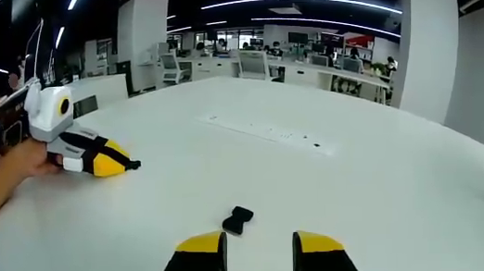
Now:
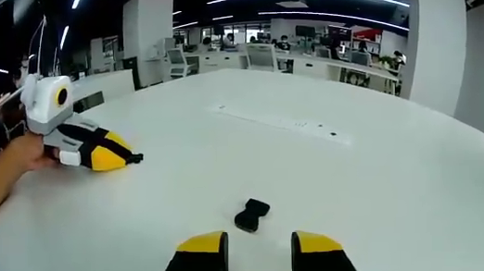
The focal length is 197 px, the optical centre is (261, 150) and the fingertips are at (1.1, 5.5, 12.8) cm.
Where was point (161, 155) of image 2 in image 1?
[157, 163]
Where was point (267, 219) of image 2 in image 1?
[251, 224]
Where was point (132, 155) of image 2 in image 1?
[130, 162]
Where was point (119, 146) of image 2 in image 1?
[118, 153]
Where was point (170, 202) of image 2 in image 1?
[165, 207]
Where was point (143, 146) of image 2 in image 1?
[139, 153]
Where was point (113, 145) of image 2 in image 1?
[113, 153]
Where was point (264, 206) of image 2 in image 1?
[248, 213]
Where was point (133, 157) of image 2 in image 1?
[131, 164]
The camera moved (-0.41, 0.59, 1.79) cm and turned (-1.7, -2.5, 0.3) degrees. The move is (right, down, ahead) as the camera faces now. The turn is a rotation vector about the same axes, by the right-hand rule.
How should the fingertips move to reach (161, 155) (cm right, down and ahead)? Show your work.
Match in image 1: (157, 163)
Lens distortion: too large to triangulate
Depth by eye ≈ 24.1 cm
Right of the camera ≈ -13.3 cm
Down from the camera ≈ 0.8 cm
From the fingertips = (right, down, depth) - fingertips = (-13.3, 0.8, 24.1) - (1.1, 5.5, 12.8) = (-14.4, -4.7, 11.3) cm
Would the fingertips close on that exact spot? no
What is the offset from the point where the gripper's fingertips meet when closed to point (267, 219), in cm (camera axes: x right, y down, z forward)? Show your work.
Match in image 1: (251, 224)
Lens distortion: small
Without the rotation = (251, 224) rotated by (1.7, 2.5, -0.3) degrees = (260, 217)
Disparity in x = 260 - 267 = -7 px, too small to triangulate
Depth by eye ≈ 16.0 cm
Right of the camera ≈ 0.5 cm
Down from the camera ≈ 5.9 cm
From the fingertips = (right, down, depth) - fingertips = (0.5, 5.9, 16.0) - (1.1, 5.5, 12.8) = (-0.6, 0.4, 3.2) cm
Would the fingertips close on that exact spot? no
